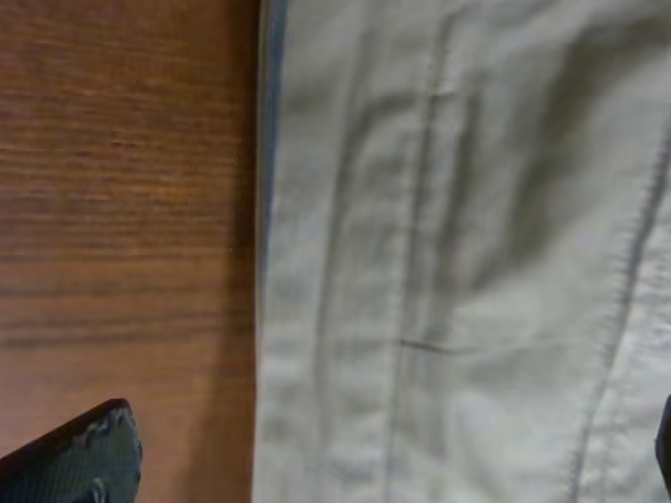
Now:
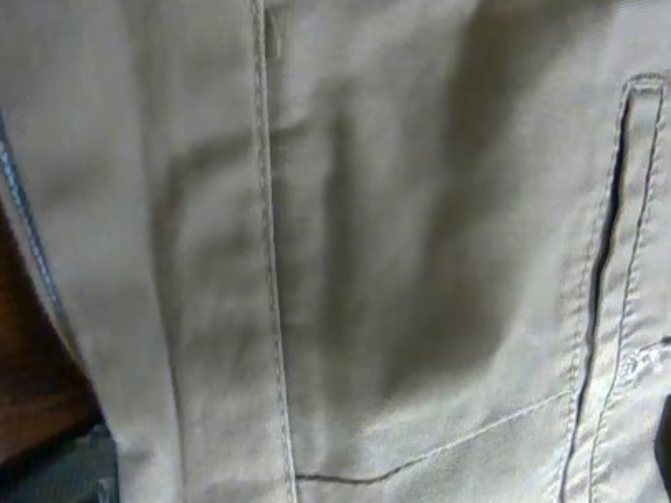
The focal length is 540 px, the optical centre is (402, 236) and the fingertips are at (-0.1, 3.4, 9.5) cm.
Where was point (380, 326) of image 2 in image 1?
[479, 240]
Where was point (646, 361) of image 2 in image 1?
[670, 335]
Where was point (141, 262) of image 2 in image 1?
[331, 168]
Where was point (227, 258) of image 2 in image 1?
[387, 174]
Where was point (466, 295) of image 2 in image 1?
[541, 231]
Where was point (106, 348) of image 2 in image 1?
[286, 209]
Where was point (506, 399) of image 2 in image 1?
[555, 325]
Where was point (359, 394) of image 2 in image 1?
[455, 286]
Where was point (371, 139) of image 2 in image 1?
[493, 112]
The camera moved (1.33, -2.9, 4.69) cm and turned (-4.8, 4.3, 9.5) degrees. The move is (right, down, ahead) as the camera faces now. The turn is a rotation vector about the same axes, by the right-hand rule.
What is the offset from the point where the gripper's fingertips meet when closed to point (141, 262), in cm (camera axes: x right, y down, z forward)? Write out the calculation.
Match in image 1: (331, 168)
Lens distortion: small
With the camera's turn undone = (331, 168) rotated by (4.8, -4.3, -9.5) degrees = (274, 137)
Shift in x = 274 - 141 = 133 px
Pixels from centre = 274 - 402 = -128 px
Depth = (focal length × move right - pixels from centre × move ahead) / shift = (540 × 1.33 - (-128) × 4.69) / 133 = (718.2 - (-600.32)) / 133 = 1318.52 / 133 = 9.9 cm
Right of the camera = (x - centre x) × depth / focal length = (141 - 402) × 9.9 / 540 = -4.8 cm
Down from the camera = (y - centre y) × depth / focal length = (262 - 236) × 9.9 / 540 = 0.5 cm
Offset = (right, down, depth) - fingertips = (-4.8, 0.5, 9.9) - (-0.1, 3.4, 9.5) = (-4.7, -2.9, 0.4) cm
Between the fingers? no
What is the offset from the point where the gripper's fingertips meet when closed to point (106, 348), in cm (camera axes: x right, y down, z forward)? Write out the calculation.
Match in image 1: (286, 209)
Lens distortion: small
With the camera's turn undone = (286, 209) rotated by (4.8, -4.3, -9.5) degrees = (235, 186)
Shift in y = 186 - 348 = -162 px
Pixels from centre = 186 - 236 = -50 px
Depth = (focal length × move down - pixels from centre × move ahead) / shift = (540 × (-2.9) - (-50) × 4.69) / (-162) = (-1566 - (-234.5)) / (-162) = -1331.5 / (-162) = 8.2 cm
Right of the camera = (x - centre x) × depth / focal length = (106 - 402) × 8.2 / 540 = -4.5 cm
Down from the camera = (y - centre y) × depth / focal length = (348 - 236) × 8.2 / 540 = 1.7 cm
Offset = (right, down, depth) - fingertips = (-4.5, 1.7, 8.2) - (-0.1, 3.4, 9.5) = (-4.4, -1.7, -1.3) cm
Between the fingers? no
